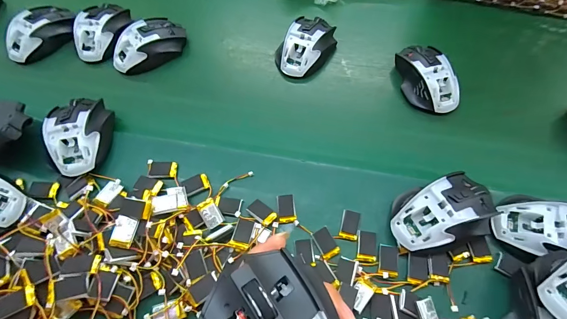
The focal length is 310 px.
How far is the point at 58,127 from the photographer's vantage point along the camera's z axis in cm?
39.9

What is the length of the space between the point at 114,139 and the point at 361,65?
1.216 ft

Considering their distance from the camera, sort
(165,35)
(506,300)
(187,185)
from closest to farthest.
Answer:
(506,300), (187,185), (165,35)

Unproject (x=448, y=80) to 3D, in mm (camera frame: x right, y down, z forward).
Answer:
(227, -108, 418)

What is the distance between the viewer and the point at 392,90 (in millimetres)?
447

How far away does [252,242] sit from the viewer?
13.55 inches

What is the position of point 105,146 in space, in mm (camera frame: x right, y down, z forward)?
(-230, -16, 415)

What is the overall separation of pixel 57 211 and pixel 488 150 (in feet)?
1.734

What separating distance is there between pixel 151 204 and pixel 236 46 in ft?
0.971

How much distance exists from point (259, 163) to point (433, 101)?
24.9 cm

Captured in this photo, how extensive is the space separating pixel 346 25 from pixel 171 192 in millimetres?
393

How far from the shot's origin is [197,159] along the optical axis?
409 millimetres

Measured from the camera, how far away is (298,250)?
1.105 feet

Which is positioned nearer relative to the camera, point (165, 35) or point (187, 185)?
point (187, 185)

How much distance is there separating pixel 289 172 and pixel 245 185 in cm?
5.7

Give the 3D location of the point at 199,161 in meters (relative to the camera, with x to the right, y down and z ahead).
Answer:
(-0.106, 0.003, 0.406)

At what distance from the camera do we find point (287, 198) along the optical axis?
1.203 feet

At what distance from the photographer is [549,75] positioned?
19.19 inches

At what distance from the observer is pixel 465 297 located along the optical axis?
1.027 feet

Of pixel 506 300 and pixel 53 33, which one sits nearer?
pixel 506 300

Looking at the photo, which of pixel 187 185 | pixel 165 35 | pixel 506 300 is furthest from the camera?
pixel 165 35

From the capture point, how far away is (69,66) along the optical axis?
521 millimetres
